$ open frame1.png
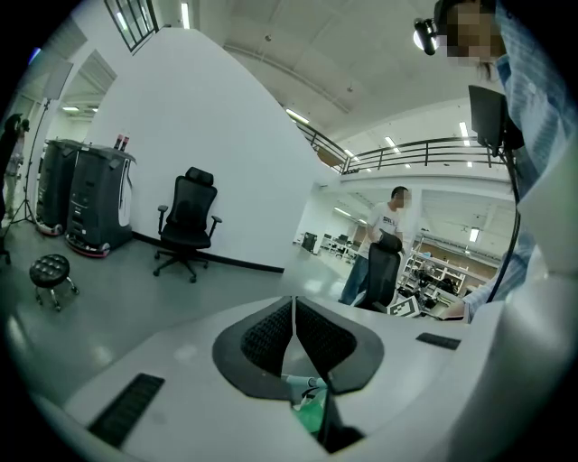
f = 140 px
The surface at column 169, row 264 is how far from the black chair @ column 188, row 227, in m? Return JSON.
{"result_m": 0.50}
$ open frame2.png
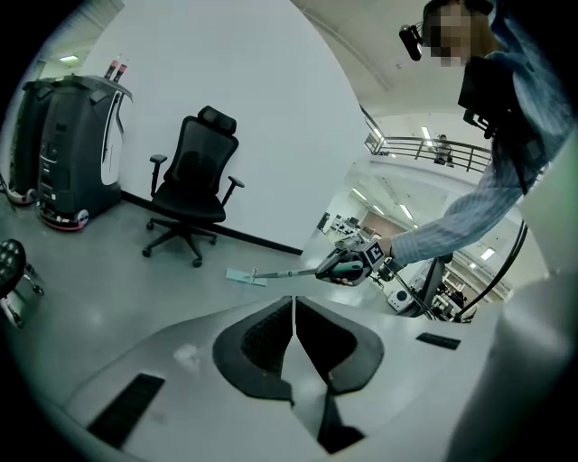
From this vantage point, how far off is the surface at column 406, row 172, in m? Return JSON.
{"result_m": 2.38}
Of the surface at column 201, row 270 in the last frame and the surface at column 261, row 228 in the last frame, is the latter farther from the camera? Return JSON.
{"result": true}
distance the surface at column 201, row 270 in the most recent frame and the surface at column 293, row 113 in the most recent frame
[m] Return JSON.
{"result_m": 1.67}
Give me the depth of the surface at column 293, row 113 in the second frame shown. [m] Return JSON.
{"result_m": 1.12}
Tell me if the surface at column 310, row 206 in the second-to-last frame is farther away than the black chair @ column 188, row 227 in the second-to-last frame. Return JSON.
{"result": true}
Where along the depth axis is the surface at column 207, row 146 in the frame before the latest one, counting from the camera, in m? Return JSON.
{"result_m": 1.41}
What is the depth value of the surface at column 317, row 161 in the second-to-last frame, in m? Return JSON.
{"result_m": 2.07}
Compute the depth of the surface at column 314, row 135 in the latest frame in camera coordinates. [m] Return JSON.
{"result_m": 1.31}
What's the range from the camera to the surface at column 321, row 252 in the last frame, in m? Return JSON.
{"result_m": 2.80}
